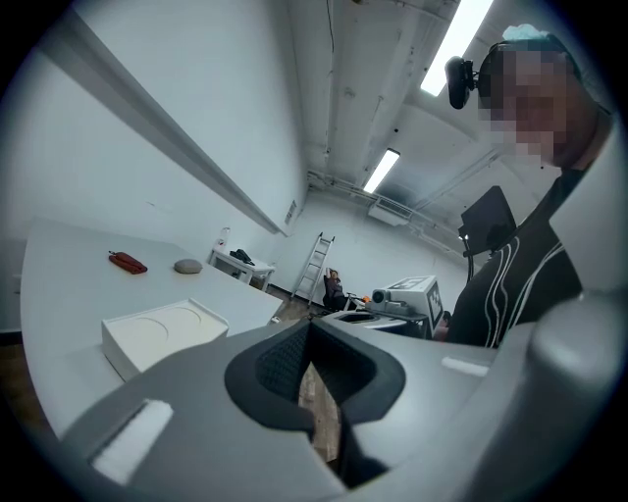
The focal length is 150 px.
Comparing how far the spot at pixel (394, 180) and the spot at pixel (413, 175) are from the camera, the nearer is the spot at pixel (413, 175).
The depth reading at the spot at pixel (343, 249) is 3.78 m.
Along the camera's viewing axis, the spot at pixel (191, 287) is 0.51 m out.
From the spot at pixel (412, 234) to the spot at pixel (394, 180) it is 1.77 m.
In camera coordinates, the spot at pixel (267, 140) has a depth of 1.41 m.
